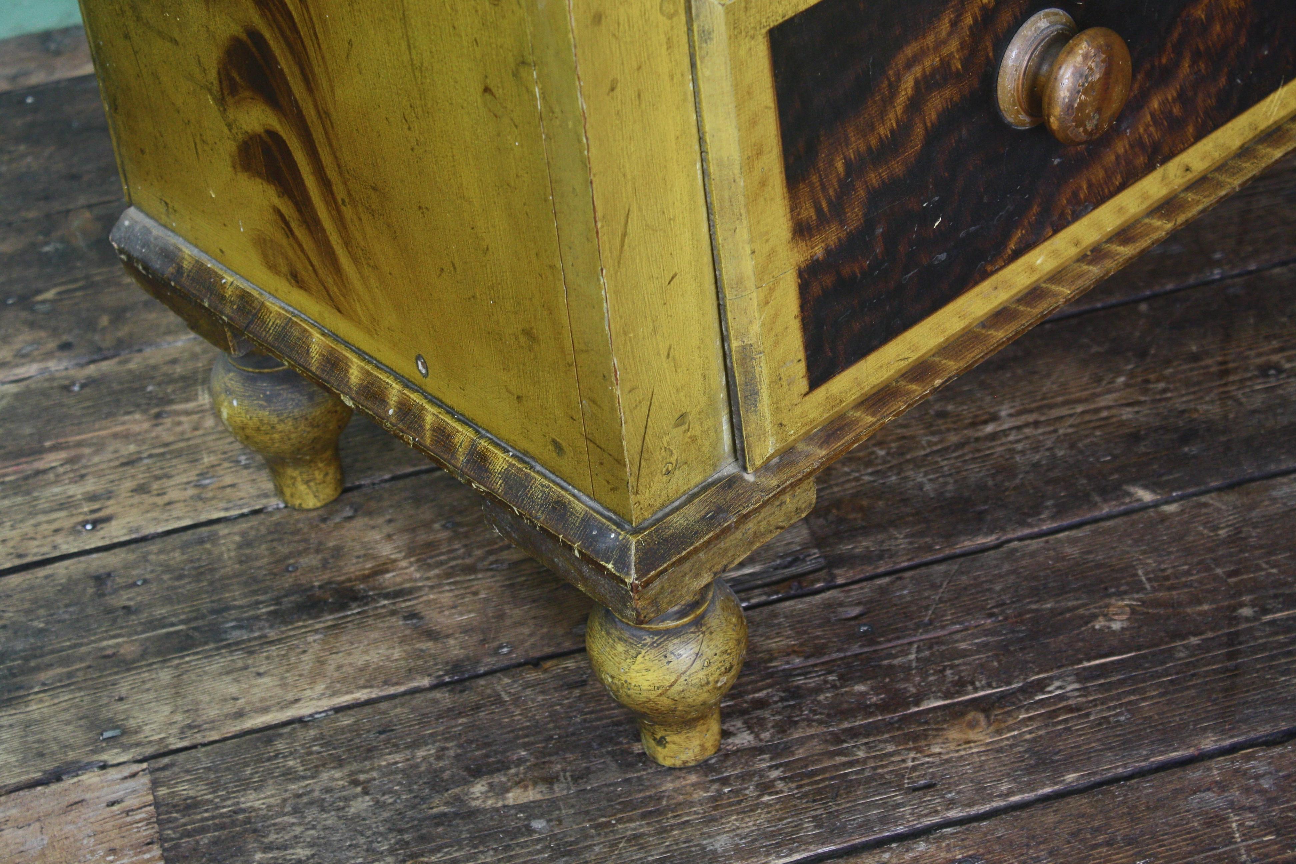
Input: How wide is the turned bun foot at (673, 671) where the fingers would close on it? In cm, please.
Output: 8.6 cm, roughly.
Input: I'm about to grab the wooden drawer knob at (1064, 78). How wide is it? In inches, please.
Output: It's about 2.3 in across.
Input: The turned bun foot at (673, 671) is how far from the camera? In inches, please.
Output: 42.8 in, roughly.
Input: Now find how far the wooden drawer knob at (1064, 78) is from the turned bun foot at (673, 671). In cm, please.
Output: Close to 36.5 cm.
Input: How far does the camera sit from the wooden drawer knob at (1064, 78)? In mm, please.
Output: Around 1021 mm.
